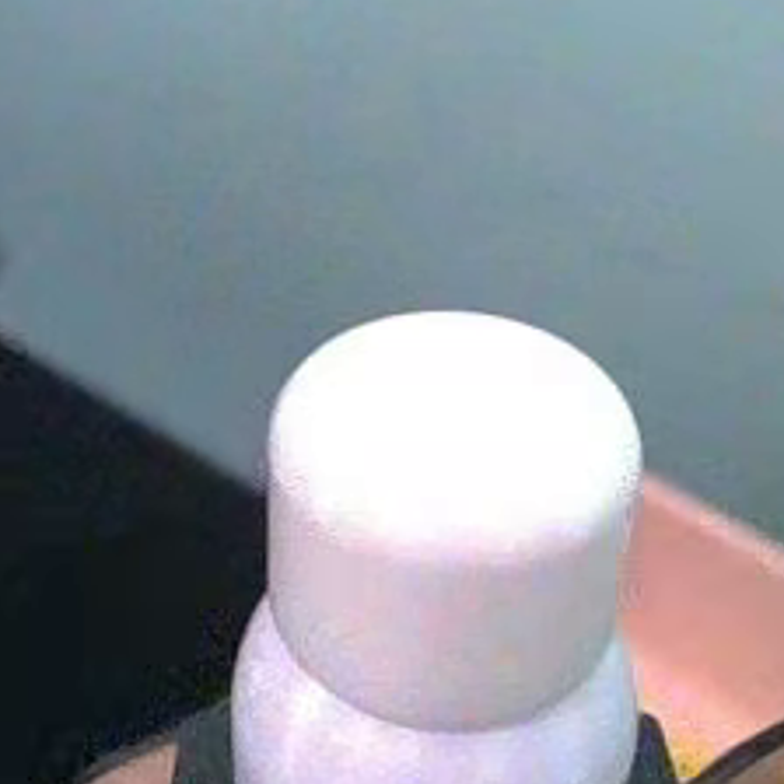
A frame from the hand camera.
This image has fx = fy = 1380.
Q: Estimate the rounded cap's real width, not how big it looks in the image. (in centimeters)
A: The estimated width of the rounded cap is 3.0 centimeters.
Q: How far off is the tall white bottle from whoever took this picture? (in centimeters)
A: The tall white bottle lies at roughly 11.7 centimeters from the camera.
